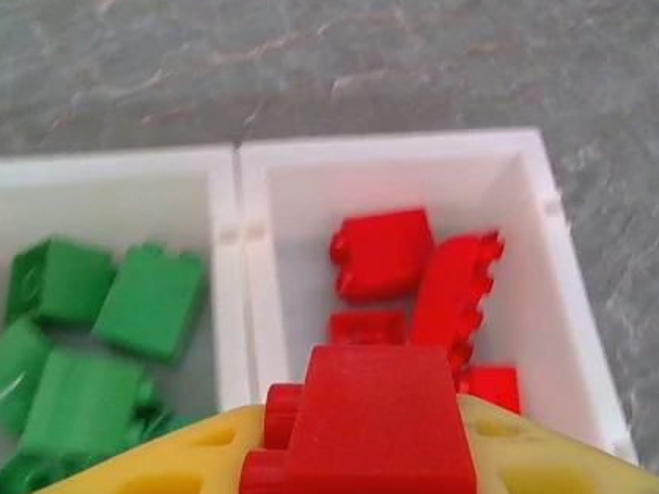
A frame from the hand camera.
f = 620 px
Which of point (364, 416) or the green bin at (54, 164) is the shorter distance from the camera? Answer: point (364, 416)
The red bin at (571, 283) — depth? Report lengths in centimeters. Digits only. Answer: 22.1
Point (419, 425) is how far from the camera? Report lengths in centimeters. Digits only. Answer: 6.9
Which is nearer in depth, point (570, 298) or point (364, 346)? Answer: point (364, 346)
How far does the camera sit from point (346, 315)? Report lengths in centimeters. Digits only. Answer: 26.2
How far into the scene is point (74, 224), counting from the camera? Report lengths in centimeters. Digits only. Answer: 24.3
Need depth of point (285, 277) from the camera. Report lengths in centimeters. Digits only. Answer: 28.8
